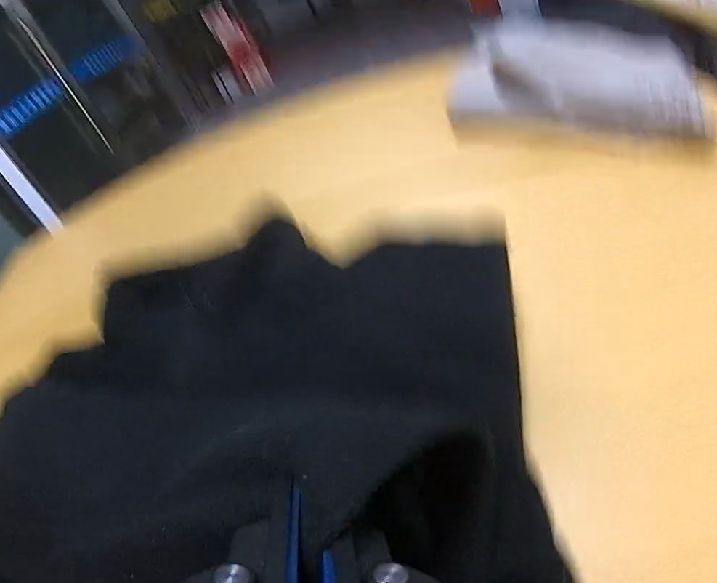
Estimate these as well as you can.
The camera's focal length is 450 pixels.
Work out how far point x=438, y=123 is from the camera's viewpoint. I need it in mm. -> about 512 millimeters
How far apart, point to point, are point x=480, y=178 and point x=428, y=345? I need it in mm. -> about 227 millimeters
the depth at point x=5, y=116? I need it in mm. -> about 2003 millimeters
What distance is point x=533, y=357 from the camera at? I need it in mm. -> about 237 millimeters
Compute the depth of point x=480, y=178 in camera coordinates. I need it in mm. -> about 396 millimeters
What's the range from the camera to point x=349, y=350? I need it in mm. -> about 242 millimeters
